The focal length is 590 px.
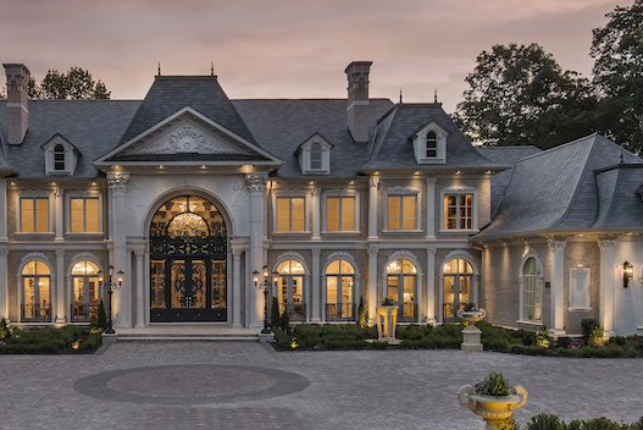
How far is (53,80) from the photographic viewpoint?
153 feet

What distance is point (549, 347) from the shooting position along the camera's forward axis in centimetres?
2312

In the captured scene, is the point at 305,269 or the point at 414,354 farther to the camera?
the point at 305,269

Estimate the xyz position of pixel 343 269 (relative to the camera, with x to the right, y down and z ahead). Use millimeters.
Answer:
(693, 2635, 28242)

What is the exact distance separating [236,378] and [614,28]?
44.3m

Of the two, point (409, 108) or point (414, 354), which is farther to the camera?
point (409, 108)

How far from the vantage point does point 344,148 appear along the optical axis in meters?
29.9

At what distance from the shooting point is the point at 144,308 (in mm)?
24606

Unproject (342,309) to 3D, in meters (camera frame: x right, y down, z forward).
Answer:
(0.65, 4.52, 28.09)

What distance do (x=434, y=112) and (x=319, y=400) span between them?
60.6ft

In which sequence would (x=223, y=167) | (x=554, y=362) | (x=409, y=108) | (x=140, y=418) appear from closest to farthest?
(x=140, y=418) → (x=554, y=362) → (x=223, y=167) → (x=409, y=108)

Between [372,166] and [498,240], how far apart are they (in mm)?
6216

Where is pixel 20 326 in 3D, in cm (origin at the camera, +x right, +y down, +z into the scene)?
(-1348, 499, 2360)

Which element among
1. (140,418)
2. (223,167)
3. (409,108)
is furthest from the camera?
(409,108)

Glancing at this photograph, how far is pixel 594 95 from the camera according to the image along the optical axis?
51.1m

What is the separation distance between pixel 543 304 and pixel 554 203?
14.0 ft

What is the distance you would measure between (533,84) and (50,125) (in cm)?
3780

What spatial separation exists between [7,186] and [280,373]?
52.0ft

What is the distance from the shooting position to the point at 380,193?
92.8 ft

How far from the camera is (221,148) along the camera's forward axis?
25680mm

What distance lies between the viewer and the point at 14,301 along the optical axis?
24.2 m

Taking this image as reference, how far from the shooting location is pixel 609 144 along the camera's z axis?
2846 cm

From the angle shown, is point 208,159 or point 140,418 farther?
point 208,159
